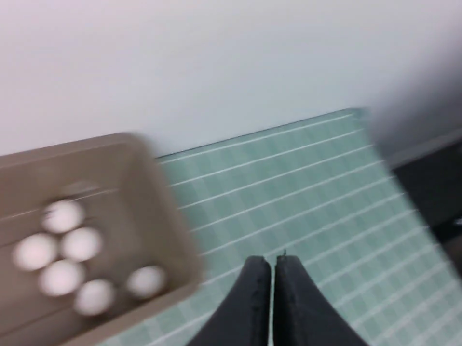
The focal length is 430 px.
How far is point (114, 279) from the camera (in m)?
0.520
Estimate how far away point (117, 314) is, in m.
0.503
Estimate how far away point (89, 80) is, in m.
0.392
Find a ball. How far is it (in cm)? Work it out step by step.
Pixel: (34, 253)
Edge pixels: (29, 236), (41, 267)
Span in the image = sqrt((41 - 29)^2 + (267 - 236)^2) = 33 px
Physical span: about 3.7 cm
Distance = focal length * physical span / span in the image = 430 * 3.7 / 33 = 48.2 cm
